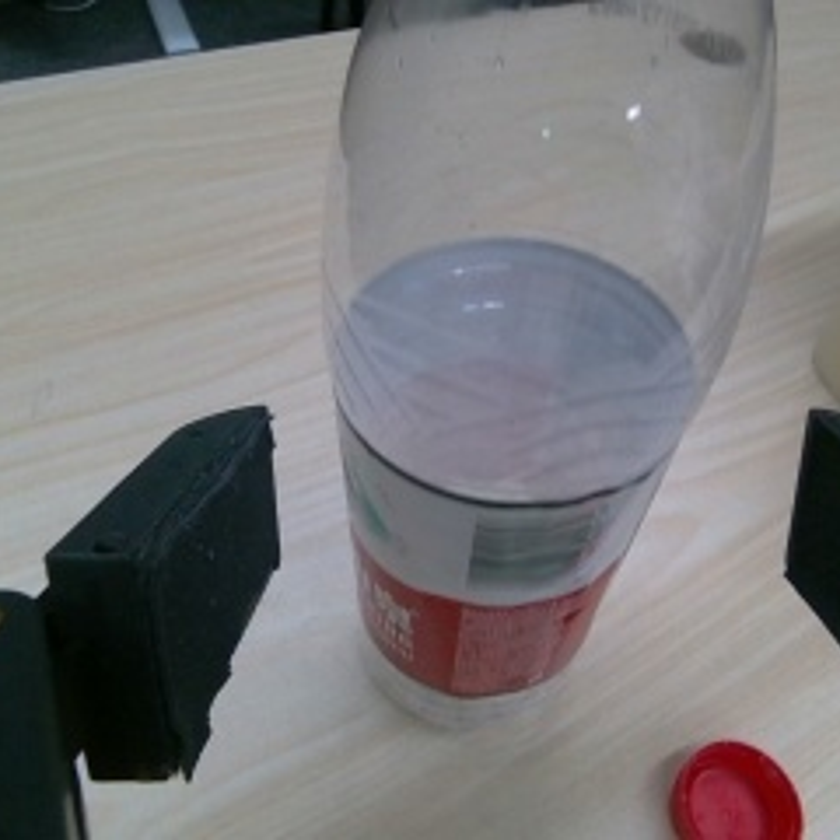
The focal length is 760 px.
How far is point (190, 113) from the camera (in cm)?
38.7
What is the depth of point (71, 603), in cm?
6.7
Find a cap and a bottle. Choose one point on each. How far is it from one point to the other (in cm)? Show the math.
Cap: at (736, 792), depth: about 20.9 cm
Bottle: at (526, 369), depth: about 10.6 cm
Difference in the image plane: about 12.8 cm
Depth difference = 20.9 - 10.6 = 10.3 cm
Distance = sqrt(difference in the image plane^2 + depth difference^2) = sqrt(12.8^2 + 10.3^2) = 16.4 cm
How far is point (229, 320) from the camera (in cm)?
30.3
